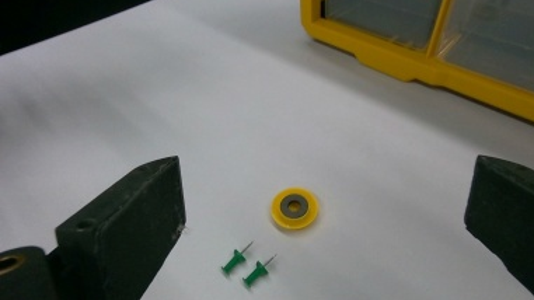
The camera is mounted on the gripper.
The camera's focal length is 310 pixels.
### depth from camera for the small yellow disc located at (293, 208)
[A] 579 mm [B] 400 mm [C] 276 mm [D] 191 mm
[D] 191 mm

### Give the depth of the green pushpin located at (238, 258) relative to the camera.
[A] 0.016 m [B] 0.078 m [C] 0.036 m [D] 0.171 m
[D] 0.171 m

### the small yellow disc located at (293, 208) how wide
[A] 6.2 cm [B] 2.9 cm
[B] 2.9 cm

